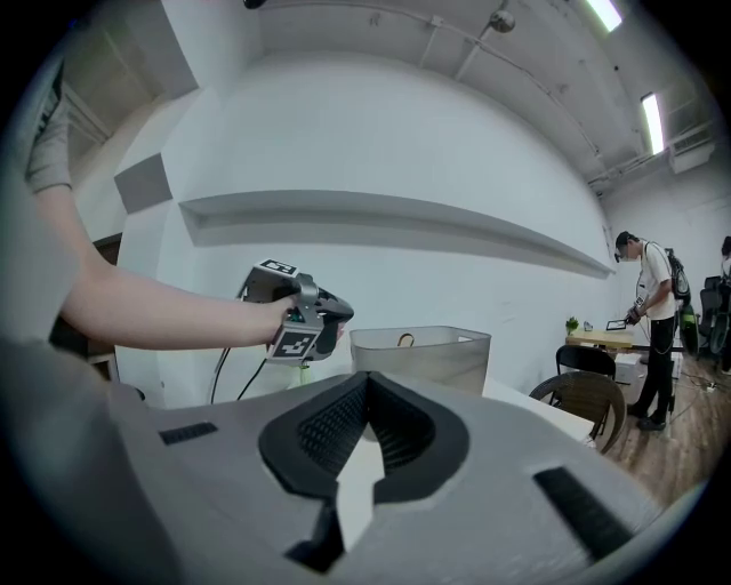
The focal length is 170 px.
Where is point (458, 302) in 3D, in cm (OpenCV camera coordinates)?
(46.3, 6.5, 80.8)

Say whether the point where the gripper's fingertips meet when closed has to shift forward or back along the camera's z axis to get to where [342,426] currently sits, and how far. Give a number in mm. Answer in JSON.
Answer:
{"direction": "back", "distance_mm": 33}

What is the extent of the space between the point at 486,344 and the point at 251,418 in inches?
18.54

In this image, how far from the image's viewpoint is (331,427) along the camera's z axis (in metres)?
0.07

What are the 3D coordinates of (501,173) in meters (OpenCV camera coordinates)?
(0.797, -0.686, 0.745)

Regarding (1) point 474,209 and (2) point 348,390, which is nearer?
(2) point 348,390

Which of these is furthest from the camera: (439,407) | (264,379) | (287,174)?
(264,379)

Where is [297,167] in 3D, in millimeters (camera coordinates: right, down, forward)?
(-262, -463, 549)

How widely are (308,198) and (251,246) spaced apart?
0.33 metres

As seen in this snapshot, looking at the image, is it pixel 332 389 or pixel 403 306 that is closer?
pixel 332 389

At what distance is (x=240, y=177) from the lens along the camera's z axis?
51.0cm

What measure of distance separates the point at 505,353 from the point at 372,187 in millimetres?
1159

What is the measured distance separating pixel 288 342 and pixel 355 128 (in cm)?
88.6

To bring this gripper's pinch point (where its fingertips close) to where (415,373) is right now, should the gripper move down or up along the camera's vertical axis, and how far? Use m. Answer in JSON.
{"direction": "down", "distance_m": 0.122}

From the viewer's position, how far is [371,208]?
0.71m

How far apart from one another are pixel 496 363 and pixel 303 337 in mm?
1123

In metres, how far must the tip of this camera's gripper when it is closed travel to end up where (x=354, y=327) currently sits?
0.61

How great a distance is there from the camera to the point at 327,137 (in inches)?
22.78

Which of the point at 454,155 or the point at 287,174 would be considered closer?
the point at 287,174

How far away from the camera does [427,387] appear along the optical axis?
0.09 meters

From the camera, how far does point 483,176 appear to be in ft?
2.32

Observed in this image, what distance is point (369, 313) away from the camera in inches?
28.59

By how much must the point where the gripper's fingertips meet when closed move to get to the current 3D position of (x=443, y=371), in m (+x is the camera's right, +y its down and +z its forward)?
(0.178, 0.131, 0.238)

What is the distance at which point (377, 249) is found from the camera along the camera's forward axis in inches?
29.67

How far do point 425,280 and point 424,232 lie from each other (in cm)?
23.9

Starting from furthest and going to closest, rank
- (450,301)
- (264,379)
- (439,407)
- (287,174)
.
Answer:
(450,301)
(264,379)
(287,174)
(439,407)

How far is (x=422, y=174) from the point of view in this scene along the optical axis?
0.63 m
